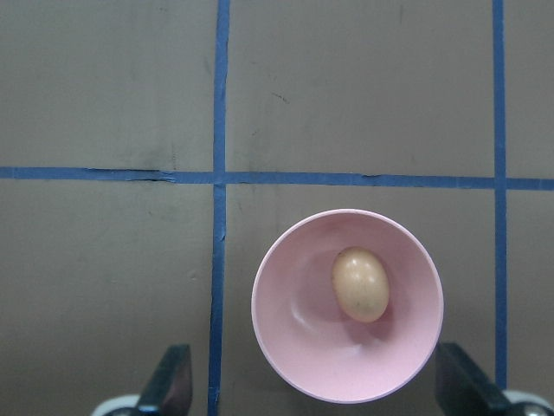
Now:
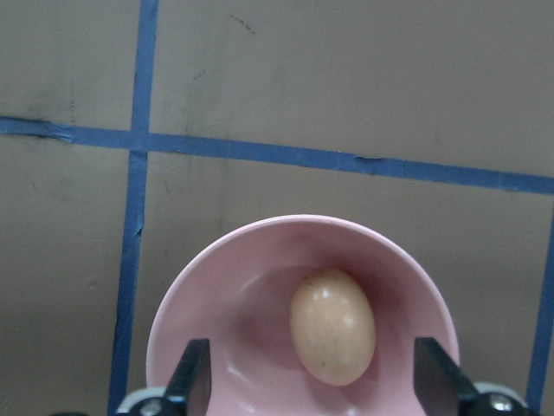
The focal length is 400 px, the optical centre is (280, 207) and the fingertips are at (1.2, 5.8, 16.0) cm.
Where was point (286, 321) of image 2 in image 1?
[329, 284]
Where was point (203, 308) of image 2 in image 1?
[278, 280]
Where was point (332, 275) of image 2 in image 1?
[357, 249]
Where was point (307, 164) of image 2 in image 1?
[331, 183]
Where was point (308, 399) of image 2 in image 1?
[347, 339]
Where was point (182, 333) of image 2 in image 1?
[268, 297]
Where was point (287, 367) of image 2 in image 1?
[331, 318]
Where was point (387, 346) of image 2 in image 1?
[396, 295]
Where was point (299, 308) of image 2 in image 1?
[338, 272]
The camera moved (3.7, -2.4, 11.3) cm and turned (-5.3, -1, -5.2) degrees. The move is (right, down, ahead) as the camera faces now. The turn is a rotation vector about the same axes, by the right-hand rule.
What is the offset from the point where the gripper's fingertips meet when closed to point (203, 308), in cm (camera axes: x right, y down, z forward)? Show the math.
Same point in image 1: (278, 280)
Lens distortion: small
Corrected for the turn = (278, 280) rotated by (5.3, 1, 5.2) degrees = (280, 242)
Disparity in x = 280 − 203 = 77 px
Pixels from centre = 280 − 280 = 0 px
Depth = (focal length × move right − pixels from centre × move ahead) ÷ disparity = (400 × 3.7 − 0 × 11.3) ÷ 77 = (1480 − 0) ÷ 77 = 1480 ÷ 77 = 19.2 cm
Right of the camera = (x − centre x) × depth ÷ focal length = (203 − 280) × 19.2 ÷ 400 = -3.7 cm
Down from the camera = (y − centre y) × depth ÷ focal length = (308 − 207) × 19.2 ÷ 400 = 4.8 cm
From the fingertips = (right, down, depth) − fingertips = (-3.7, 4.8, 19.2) − (1.2, 5.8, 16.0) = (-4.9, -1.0, 3.2) cm
Would closing now pinch that exact spot? no
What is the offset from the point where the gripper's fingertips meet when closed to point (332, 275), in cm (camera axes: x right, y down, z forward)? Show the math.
Same point in image 1: (357, 249)
Lens distortion: small
Corrected for the turn = (357, 249) rotated by (5.3, 1, 5.2) degrees = (361, 219)
Disparity in y = 219 − 275 = -56 px
Pixels from centre = 219 − 207 = 12 px
Depth = (focal length × move down − pixels from centre × move ahead) ÷ disparity = (400 × (-2.4) − 12 × 11.3) ÷ (-56) = (-960 − 135.6) ÷ (-56) = -1095.6 ÷ (-56) = 19.6 cm
Right of the camera = (x − centre x) × depth ÷ focal length = (332 − 280) × 19.6 ÷ 400 = 2.5 cm
Down from the camera = (y − centre y) × depth ÷ focal length = (275 − 207) × 19.6 ÷ 400 = 3.3 cm
From the fingertips = (right, down, depth) − fingertips = (2.5, 3.3, 19.6) − (1.2, 5.8, 16.0) = (1.3, -2.5, 3.6) cm
Would closing now pinch that exact spot? no
